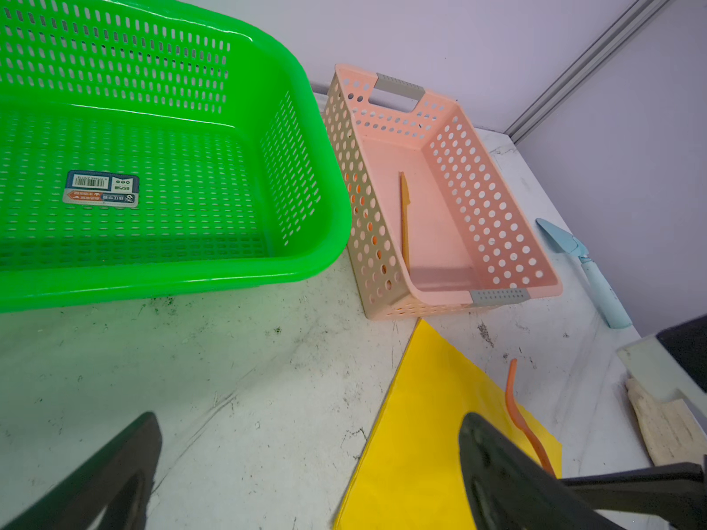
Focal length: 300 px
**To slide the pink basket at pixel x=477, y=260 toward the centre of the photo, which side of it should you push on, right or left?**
right

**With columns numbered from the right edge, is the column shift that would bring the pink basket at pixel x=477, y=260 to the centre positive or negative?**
positive

